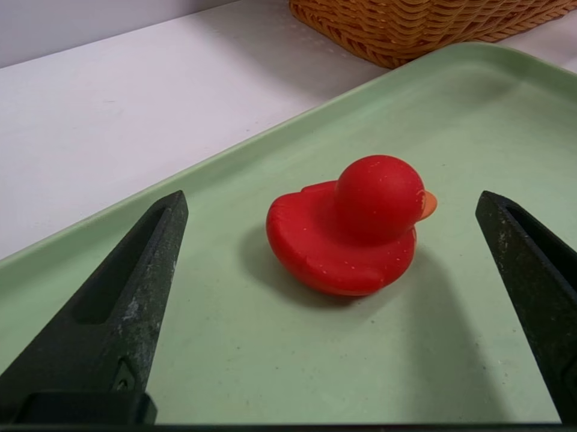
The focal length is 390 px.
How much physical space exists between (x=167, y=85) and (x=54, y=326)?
0.624 ft

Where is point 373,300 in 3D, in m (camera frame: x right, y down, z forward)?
(0.030, 0.030, 0.135)

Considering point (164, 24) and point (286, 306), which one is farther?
point (164, 24)

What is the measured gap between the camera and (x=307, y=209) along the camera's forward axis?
13.6cm

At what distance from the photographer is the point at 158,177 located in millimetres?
179

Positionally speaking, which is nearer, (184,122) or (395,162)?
(395,162)

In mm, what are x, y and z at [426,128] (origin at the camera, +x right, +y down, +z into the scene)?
(72, -46, 199)

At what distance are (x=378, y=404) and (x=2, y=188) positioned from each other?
0.18 metres

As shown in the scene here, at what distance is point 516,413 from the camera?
11.1cm

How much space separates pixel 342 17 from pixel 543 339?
0.712ft

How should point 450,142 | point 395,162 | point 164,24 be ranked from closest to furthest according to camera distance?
1. point 395,162
2. point 450,142
3. point 164,24

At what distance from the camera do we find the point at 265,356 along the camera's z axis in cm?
12.2

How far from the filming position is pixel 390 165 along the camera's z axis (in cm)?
12.2

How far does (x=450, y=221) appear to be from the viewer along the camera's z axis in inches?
6.23

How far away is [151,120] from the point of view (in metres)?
0.21

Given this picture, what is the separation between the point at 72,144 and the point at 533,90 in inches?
10.09

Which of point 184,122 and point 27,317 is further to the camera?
point 184,122

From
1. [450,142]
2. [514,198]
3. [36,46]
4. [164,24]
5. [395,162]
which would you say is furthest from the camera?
[164,24]

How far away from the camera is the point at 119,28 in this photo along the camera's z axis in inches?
10.52

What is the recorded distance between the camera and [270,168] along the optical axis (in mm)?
177

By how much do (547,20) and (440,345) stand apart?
0.29 m

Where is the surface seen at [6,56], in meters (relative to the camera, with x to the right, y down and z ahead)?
(-0.171, -0.097, 0.236)

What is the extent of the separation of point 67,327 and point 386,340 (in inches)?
3.63
